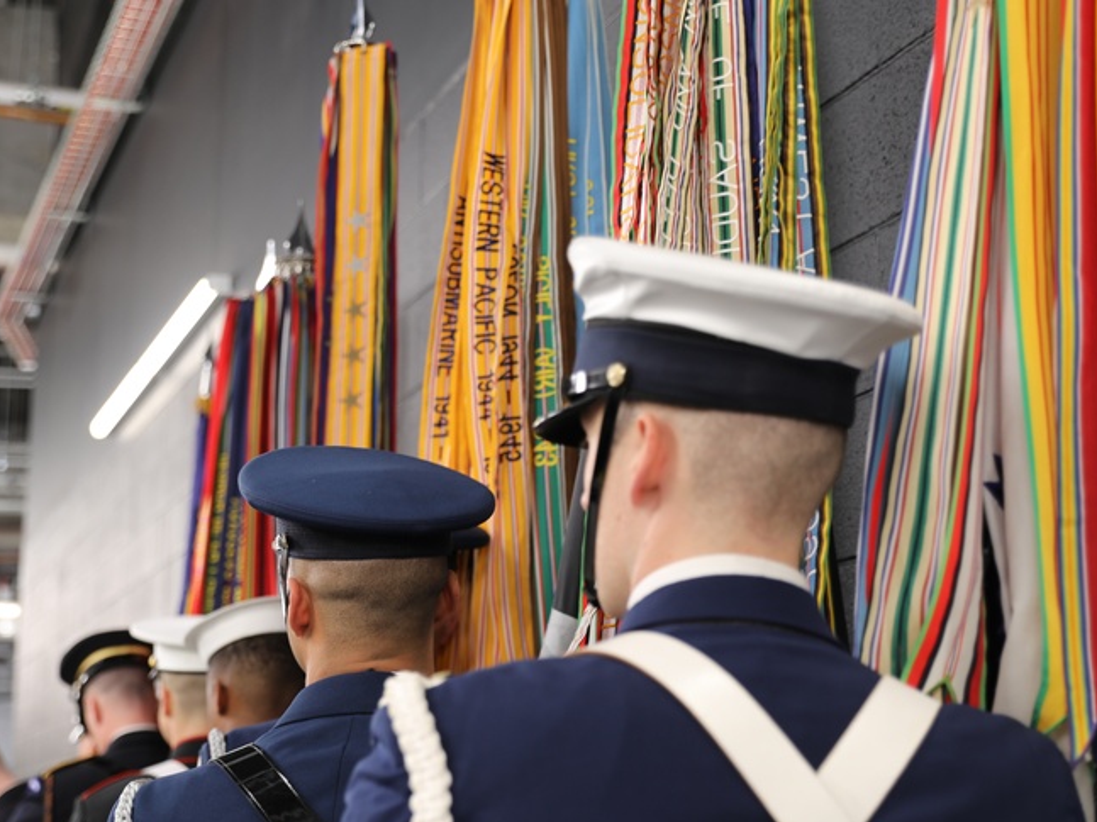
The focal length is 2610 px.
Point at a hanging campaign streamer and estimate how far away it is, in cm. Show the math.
Pixel: (360, 248)
Edges: (356, 444), (360, 38)
Size in pixels = sqrt((360 - 356)**2 + (444 - 38)**2) = 406 px
True size ~ 50.5 cm
Depth = focal length * true size / size in pixels = 2610 * 50.5 / 406 = 324.6 cm
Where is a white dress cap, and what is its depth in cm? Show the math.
Pixel: (740, 300)
Edges: (573, 270), (916, 331)
Size in pixels = sqrt((916 - 573)**2 + (331 - 270)**2) = 348 px
True size ~ 25.7 cm
Depth = focal length * true size / size in pixels = 2610 * 25.7 / 348 = 192.8 cm
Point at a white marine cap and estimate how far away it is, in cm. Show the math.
Pixel: (719, 334)
Edges: (584, 331), (916, 331)
Size in pixels = 916 - 584 = 332 px
True size ~ 24.6 cm
Depth = focal length * true size / size in pixels = 2610 * 24.6 / 332 = 193.4 cm
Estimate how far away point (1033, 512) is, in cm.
211.7
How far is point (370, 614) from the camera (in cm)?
239.4
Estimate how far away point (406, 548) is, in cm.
240.8
